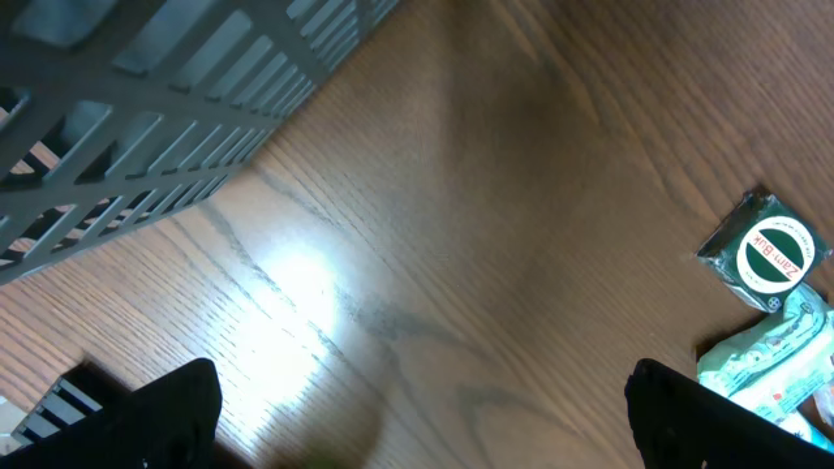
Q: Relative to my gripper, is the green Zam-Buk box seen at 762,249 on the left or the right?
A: right
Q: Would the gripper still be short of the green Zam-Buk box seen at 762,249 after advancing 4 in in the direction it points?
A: yes
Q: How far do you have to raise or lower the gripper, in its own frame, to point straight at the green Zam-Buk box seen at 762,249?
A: down: 2.7 in
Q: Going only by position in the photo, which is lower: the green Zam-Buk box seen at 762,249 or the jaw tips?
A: the jaw tips
